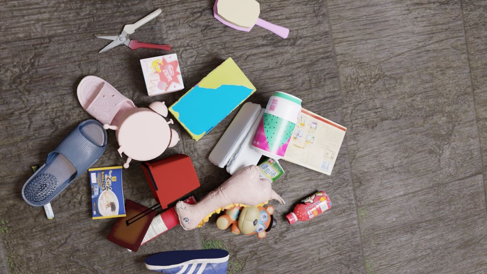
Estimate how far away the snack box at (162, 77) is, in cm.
91.9
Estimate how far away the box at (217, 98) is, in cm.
95.6
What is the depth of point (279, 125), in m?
0.868
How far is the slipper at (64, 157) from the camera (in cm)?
87.5
